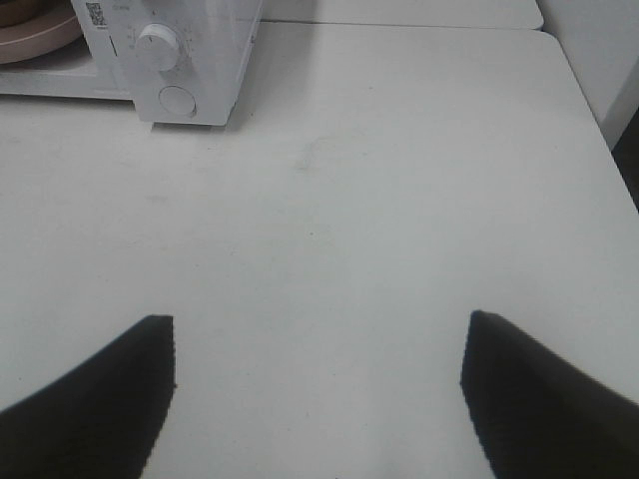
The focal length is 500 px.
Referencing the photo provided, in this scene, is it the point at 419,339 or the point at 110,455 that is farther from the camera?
the point at 419,339

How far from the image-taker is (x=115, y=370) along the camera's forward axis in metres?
0.089

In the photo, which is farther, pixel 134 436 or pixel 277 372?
pixel 277 372

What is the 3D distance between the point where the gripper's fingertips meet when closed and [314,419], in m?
0.248

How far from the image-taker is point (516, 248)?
437 millimetres

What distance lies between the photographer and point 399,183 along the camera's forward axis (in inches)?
19.22

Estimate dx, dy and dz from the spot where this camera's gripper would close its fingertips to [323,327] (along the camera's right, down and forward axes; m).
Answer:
(0.004, 0.052, 0.268)

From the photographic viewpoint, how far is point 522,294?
0.408 meters

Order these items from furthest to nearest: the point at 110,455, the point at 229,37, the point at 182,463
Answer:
the point at 229,37, the point at 182,463, the point at 110,455

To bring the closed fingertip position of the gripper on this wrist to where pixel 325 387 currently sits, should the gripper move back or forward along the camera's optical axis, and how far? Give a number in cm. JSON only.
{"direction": "forward", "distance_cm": 23.8}

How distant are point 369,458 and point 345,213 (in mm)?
211

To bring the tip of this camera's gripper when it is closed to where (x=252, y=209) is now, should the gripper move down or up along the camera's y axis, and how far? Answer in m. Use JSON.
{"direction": "up", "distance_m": 0.042}

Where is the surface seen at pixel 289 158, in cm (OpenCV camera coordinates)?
(-3.1, -6.4, 51.0)

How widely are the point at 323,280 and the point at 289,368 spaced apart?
80 millimetres

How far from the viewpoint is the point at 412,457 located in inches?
12.98

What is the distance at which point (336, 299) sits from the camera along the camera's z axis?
1.326 ft

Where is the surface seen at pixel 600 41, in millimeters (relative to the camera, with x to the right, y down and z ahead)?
(306, -195, 548)

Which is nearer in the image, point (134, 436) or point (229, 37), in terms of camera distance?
point (134, 436)

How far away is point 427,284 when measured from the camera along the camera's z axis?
413 mm

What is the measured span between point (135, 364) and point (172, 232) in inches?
14.49

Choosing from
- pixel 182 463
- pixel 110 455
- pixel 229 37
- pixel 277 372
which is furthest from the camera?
pixel 229 37

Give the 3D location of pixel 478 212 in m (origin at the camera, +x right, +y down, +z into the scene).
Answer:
(0.148, -0.008, 0.465)

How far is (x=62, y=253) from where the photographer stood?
0.435m

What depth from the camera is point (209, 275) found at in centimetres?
41.9

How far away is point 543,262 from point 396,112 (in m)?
0.229

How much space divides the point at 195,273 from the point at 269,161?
5.76 inches

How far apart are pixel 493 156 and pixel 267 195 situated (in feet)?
0.771
